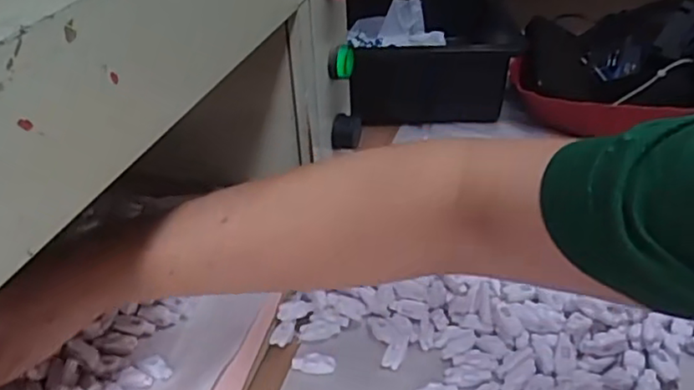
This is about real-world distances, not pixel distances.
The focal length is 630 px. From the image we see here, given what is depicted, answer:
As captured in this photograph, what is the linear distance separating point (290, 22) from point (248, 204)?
140 millimetres

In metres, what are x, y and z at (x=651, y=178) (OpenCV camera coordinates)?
(0.123, -0.007, 0.268)

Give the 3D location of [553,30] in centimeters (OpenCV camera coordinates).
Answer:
(26.7, -21.6, 83.2)

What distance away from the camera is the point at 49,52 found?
7.96 inches

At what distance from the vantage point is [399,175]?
1.137 feet

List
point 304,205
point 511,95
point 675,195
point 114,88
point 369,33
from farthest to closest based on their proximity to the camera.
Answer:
point 369,33, point 511,95, point 304,205, point 675,195, point 114,88

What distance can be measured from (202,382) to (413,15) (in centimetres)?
71.4

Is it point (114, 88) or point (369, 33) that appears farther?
point (369, 33)

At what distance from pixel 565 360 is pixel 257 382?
7.93 inches

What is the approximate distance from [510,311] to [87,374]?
286 millimetres

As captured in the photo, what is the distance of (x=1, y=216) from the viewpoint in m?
0.191

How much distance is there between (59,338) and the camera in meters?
0.336

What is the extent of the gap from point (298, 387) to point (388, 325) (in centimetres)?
7.8

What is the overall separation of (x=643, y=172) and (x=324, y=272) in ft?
0.563

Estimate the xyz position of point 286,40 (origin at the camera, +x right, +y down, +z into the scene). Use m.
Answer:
(-0.042, -0.107, 0.427)

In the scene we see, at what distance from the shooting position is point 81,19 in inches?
8.36

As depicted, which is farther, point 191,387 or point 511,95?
point 511,95

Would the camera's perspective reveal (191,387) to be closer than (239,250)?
No

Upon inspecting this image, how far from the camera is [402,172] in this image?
0.348 meters

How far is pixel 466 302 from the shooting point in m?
0.460

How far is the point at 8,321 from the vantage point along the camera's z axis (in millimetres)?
326

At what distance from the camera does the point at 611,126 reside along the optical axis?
2.160 ft

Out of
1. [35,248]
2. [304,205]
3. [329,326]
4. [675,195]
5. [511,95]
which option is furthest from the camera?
[511,95]
